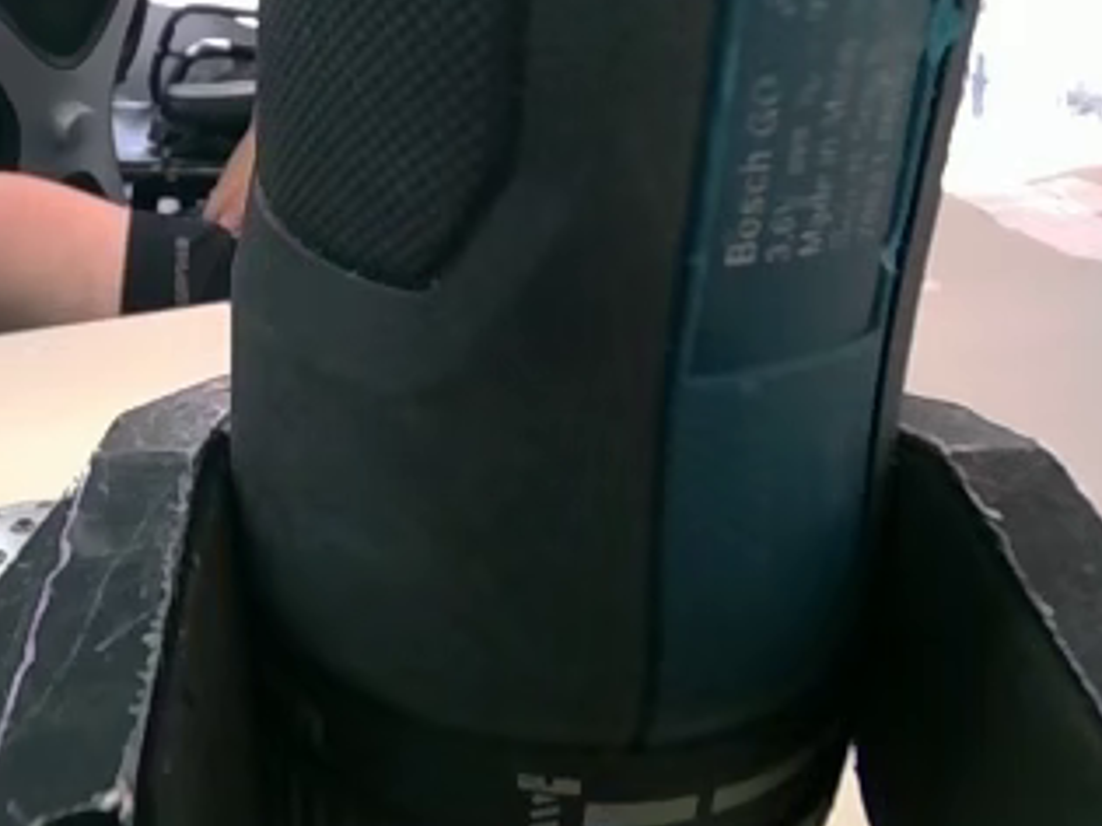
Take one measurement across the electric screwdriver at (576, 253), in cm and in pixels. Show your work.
Physical size ≈ 3.3 cm
Endpoints: (248, 241), (919, 266)
Size in the image = √((919 - 248)² + (266 - 241)²) = 671 px
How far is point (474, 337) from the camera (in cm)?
6.1
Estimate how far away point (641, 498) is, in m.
0.06
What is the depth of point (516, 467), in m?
0.06
